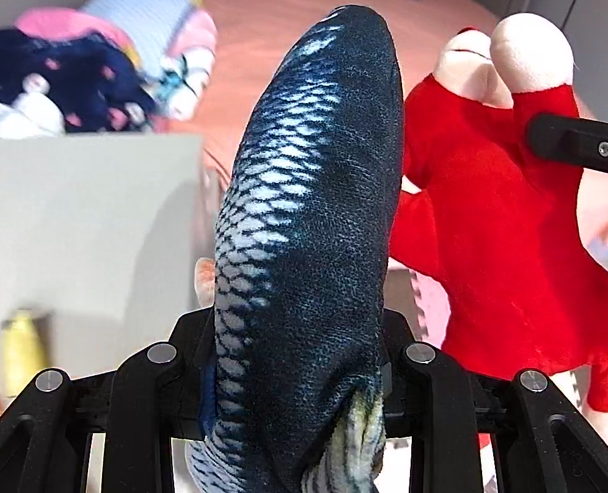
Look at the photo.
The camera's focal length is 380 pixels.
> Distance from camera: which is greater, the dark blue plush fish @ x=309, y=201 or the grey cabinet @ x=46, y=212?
grey cabinet
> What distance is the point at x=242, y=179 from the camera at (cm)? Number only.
7.8
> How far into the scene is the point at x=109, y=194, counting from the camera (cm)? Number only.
27.4
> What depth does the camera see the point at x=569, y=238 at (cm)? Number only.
16.5
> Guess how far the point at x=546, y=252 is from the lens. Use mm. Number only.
171
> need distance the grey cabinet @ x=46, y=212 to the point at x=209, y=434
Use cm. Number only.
27.1
